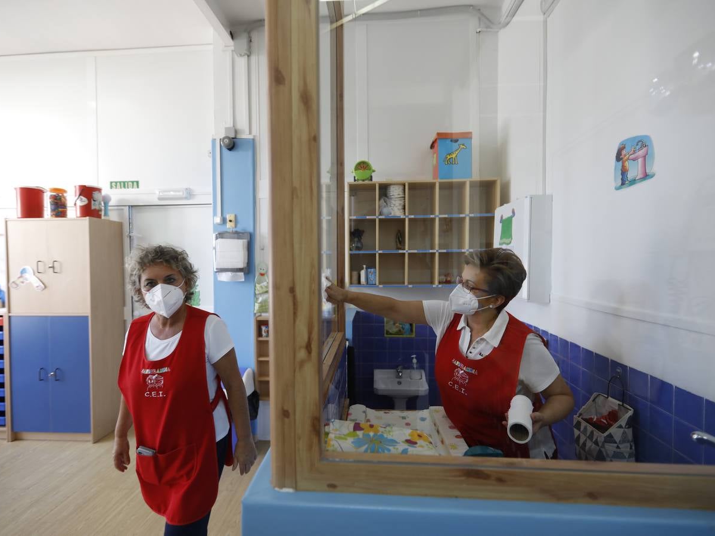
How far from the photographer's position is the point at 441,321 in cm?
139

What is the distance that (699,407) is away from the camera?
3.39 feet

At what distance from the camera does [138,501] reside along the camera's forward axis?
2264mm

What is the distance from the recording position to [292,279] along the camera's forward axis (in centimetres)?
75

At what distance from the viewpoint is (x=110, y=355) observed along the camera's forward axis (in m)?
3.25

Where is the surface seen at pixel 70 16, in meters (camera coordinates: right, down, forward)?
(-2.32, -2.03, 2.89)

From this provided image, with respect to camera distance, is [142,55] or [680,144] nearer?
[680,144]

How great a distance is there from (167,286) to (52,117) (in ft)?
10.8

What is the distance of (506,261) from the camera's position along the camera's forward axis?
132 centimetres

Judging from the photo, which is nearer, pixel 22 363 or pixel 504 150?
pixel 504 150

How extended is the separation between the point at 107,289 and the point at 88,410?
3.38ft

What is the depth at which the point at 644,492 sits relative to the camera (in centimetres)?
71

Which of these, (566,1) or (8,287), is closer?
(566,1)

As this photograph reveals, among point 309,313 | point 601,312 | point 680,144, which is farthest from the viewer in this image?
point 601,312

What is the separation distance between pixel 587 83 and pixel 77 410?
13.7ft

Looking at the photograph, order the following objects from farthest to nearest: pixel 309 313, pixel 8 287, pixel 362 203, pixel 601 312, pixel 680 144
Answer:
pixel 8 287, pixel 362 203, pixel 601 312, pixel 680 144, pixel 309 313

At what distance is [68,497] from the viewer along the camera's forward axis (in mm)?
2292

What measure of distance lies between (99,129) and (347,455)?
397 centimetres

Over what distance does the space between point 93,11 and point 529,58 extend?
3.25 metres

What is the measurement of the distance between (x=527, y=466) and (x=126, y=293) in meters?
3.76

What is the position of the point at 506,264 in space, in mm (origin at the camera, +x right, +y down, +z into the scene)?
(524, -11, 1316)

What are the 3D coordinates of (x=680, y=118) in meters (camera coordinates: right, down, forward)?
(0.94, -0.44, 1.11)

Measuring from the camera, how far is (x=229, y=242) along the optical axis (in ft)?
10.0
